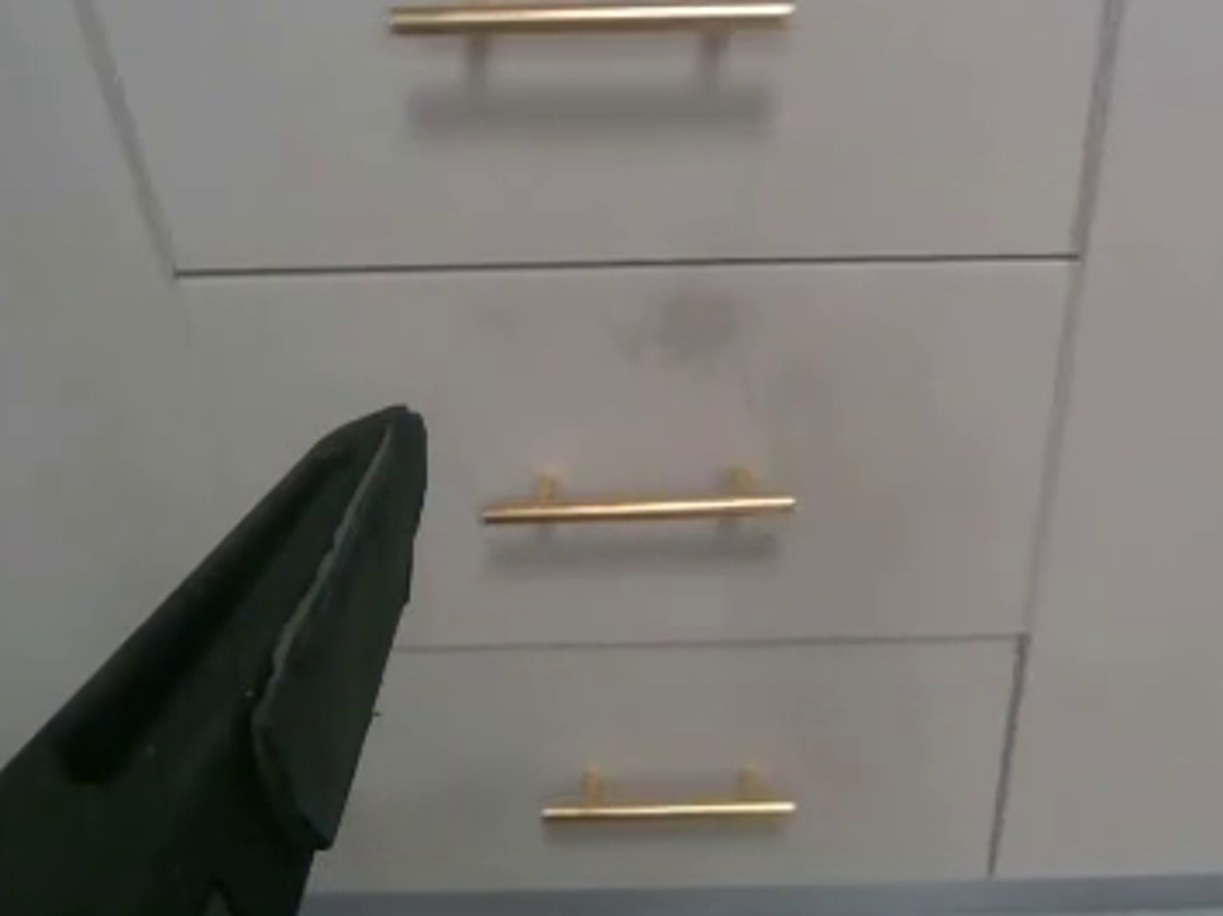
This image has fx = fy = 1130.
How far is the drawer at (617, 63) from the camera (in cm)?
46.1
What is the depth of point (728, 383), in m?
0.554
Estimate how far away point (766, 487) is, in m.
0.593
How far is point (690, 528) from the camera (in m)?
0.607
